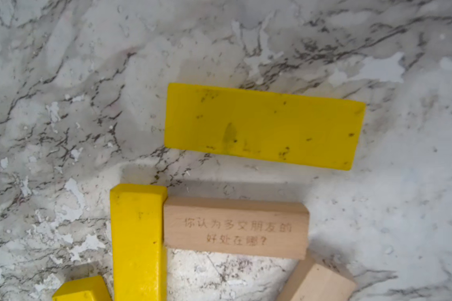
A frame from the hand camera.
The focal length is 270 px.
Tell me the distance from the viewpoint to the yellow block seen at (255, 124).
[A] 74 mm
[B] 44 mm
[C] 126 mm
[C] 126 mm
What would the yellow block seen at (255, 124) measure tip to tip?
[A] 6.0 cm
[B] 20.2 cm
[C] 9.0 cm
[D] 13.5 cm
[C] 9.0 cm
